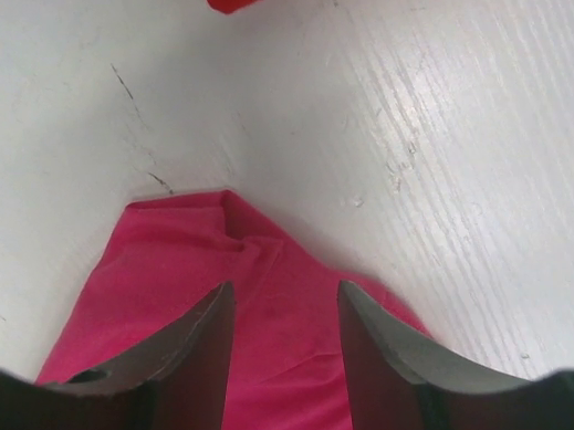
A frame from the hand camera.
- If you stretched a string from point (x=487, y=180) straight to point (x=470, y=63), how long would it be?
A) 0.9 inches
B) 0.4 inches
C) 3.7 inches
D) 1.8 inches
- D
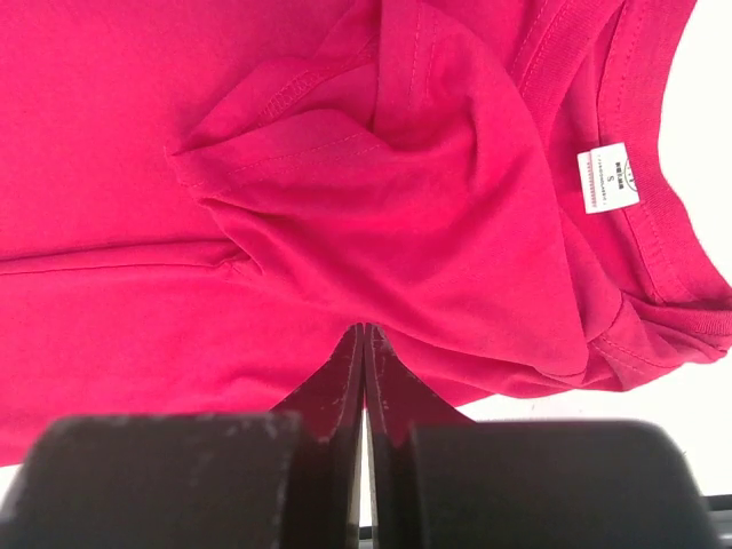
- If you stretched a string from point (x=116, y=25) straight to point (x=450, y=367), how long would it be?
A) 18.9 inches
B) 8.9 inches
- B
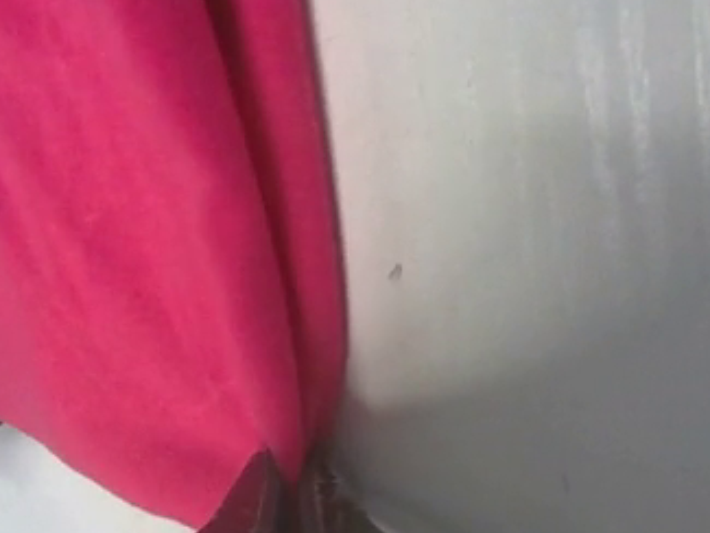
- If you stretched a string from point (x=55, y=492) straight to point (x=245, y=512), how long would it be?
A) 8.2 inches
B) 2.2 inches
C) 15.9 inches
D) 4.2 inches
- A
